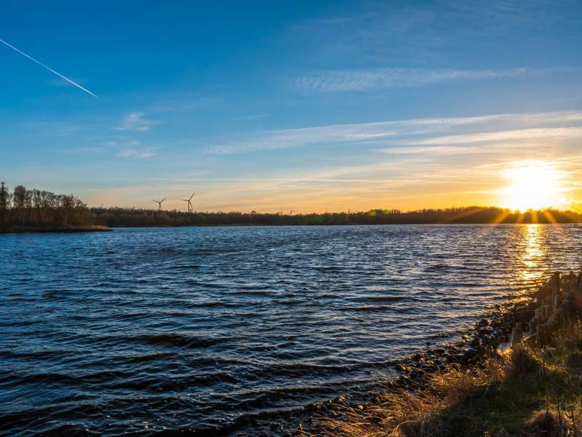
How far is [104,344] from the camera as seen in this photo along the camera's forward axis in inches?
623

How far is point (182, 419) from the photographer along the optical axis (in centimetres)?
1016

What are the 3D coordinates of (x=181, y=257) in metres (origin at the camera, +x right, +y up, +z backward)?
(-13.73, -4.88, -52.91)

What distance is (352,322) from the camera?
18.7m

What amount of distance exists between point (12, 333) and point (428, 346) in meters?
16.8

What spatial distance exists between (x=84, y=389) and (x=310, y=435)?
272 inches

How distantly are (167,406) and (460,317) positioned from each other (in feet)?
46.8

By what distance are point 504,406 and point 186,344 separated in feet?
36.9

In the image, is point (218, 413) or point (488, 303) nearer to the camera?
point (218, 413)

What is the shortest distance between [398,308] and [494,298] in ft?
23.2

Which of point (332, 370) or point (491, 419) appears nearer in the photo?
point (491, 419)

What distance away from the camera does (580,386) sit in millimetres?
8344

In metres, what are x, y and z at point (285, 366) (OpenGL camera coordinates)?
(-0.17, -4.66, -13.28)

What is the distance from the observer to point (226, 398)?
36.8 ft

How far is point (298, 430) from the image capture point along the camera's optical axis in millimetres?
9398

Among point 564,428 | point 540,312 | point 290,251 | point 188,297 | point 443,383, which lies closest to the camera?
point 564,428

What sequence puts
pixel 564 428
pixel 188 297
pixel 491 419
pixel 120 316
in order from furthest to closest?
pixel 188 297 → pixel 120 316 → pixel 491 419 → pixel 564 428

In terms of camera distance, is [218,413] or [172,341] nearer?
[218,413]

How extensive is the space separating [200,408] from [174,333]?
7.09 m

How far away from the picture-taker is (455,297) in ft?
81.0

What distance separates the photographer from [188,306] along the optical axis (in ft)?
74.3

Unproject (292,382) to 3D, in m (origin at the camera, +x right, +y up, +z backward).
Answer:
(0.03, -4.68, -12.09)

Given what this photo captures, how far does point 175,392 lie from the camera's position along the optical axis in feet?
38.0
